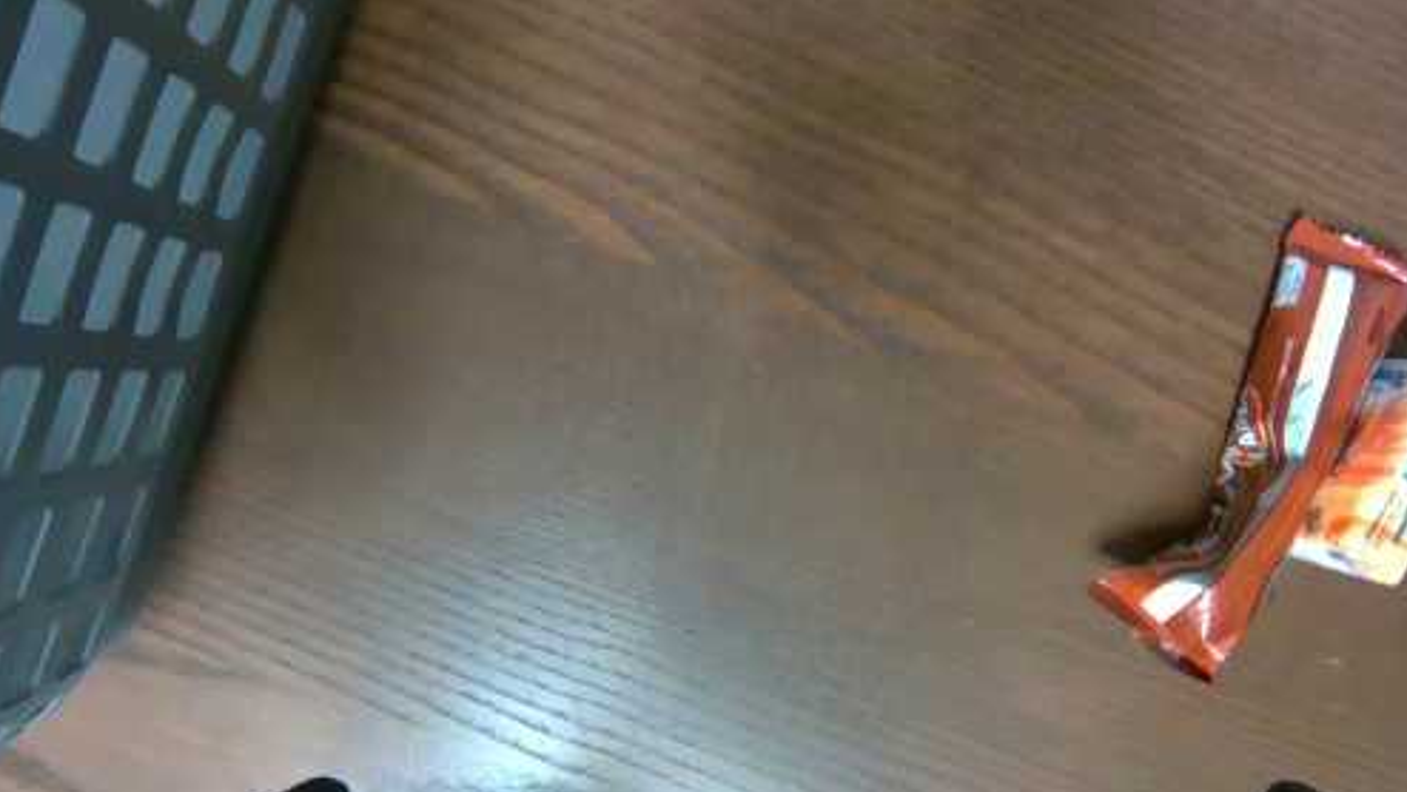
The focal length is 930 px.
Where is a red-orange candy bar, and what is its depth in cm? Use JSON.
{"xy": [1180, 599], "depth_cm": 31.3}
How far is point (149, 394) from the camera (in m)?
0.26
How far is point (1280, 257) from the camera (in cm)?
34.1
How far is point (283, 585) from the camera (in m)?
0.32
